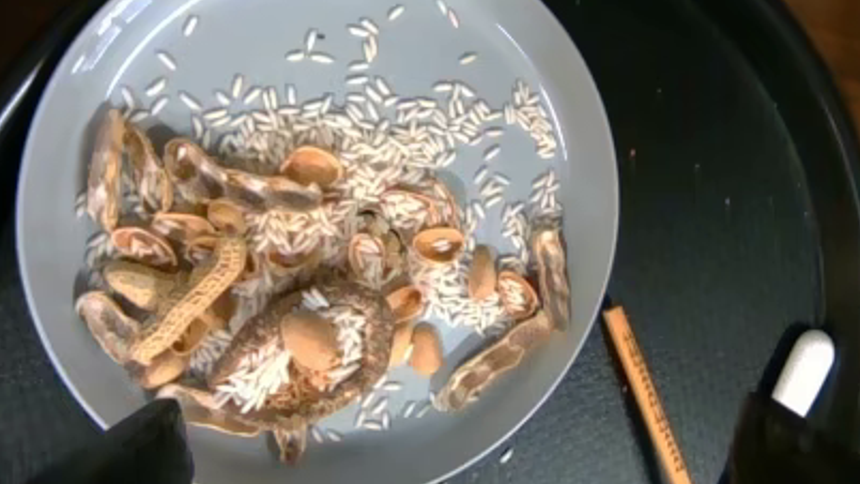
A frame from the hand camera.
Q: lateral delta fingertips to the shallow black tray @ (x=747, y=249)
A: 11.9cm to the right.
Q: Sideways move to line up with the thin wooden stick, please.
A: 6.3cm to the right.
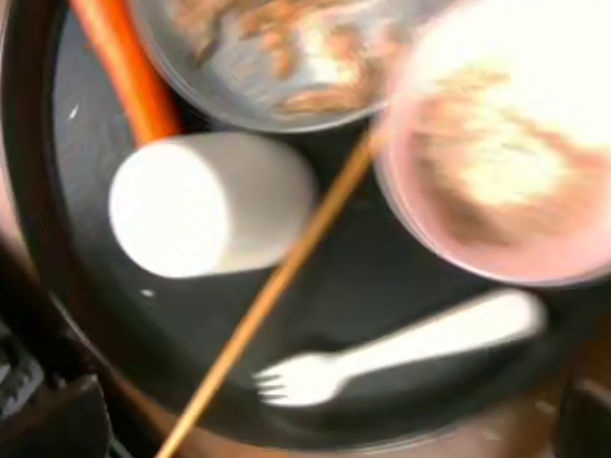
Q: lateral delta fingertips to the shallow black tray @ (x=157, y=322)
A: 11.2cm to the left.
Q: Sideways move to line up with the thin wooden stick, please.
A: 1.3cm to the right.
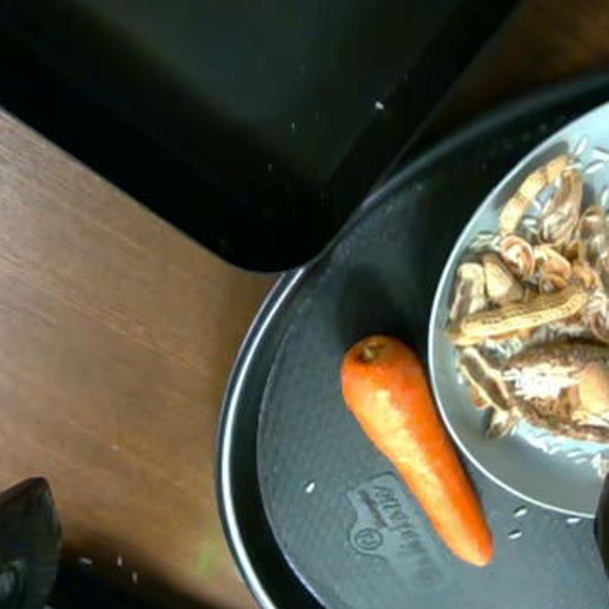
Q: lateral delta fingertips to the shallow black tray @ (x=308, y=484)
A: 1.1cm to the left.
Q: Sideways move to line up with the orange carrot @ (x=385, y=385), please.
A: 2.0cm to the right.
